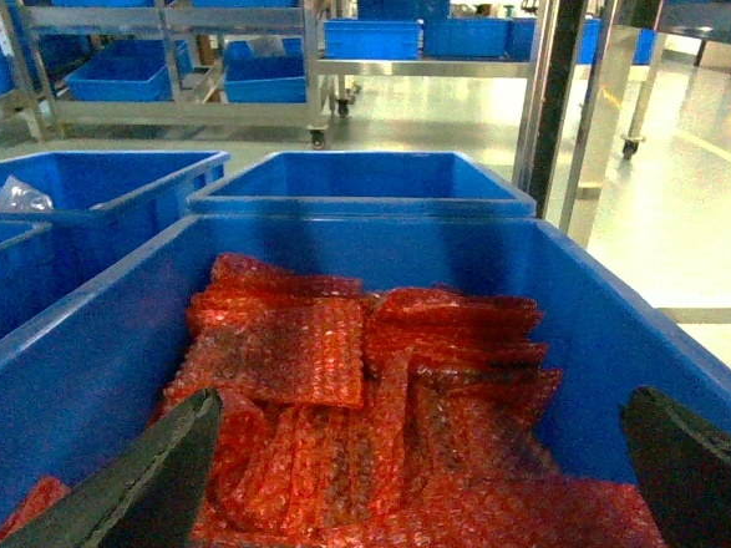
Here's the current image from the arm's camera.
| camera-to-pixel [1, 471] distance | 228 millimetres |
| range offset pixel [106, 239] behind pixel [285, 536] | 282 millimetres |
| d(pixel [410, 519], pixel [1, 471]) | 189 millimetres |
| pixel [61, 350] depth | 271 millimetres |
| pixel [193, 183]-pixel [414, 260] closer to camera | Pixel [414, 260] |
